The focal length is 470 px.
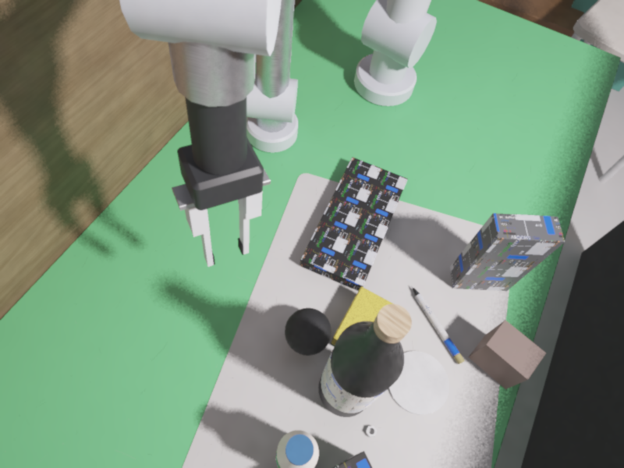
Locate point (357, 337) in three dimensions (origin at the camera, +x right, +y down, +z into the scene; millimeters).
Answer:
(46, 103, 468)

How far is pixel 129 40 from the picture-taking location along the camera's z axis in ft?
2.126

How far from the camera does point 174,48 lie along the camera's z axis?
0.944 feet

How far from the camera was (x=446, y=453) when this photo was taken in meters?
0.633

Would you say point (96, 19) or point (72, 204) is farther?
point (72, 204)

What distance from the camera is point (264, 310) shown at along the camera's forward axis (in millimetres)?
710

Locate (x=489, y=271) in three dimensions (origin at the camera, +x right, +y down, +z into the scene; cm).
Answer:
(26.3, 5.6, 69.4)

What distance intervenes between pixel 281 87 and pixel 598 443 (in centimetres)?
98.1

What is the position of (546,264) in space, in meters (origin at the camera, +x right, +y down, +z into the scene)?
(0.396, 0.052, 0.790)

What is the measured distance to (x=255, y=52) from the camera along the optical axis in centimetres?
28.0

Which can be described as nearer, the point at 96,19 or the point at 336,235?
the point at 96,19

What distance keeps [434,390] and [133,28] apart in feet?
1.955

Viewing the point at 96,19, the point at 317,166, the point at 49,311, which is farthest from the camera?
the point at 317,166

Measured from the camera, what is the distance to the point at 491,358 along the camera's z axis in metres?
0.656

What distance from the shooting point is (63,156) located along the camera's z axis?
0.638 metres

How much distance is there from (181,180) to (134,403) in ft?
1.212

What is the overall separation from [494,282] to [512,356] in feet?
0.427

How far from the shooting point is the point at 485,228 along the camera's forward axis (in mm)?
643

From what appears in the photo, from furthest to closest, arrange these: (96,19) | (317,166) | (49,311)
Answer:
(317,166) → (49,311) → (96,19)

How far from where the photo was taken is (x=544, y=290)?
2.512 ft

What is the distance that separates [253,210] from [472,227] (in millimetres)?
486

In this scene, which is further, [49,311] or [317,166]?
[317,166]

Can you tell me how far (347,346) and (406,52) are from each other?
566 millimetres
